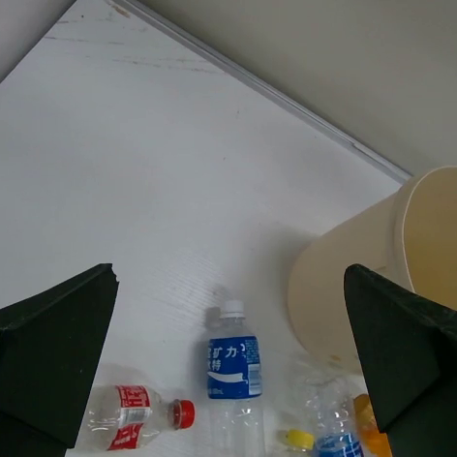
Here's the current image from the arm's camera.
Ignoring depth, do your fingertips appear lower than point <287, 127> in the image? Yes.
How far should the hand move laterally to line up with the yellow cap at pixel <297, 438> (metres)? Best guess: 0.072 metres right.
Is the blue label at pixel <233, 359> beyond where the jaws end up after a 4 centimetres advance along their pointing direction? yes
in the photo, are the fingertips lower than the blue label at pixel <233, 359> No.
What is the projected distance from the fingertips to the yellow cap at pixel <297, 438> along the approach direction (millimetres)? Roughly 11 millimetres.
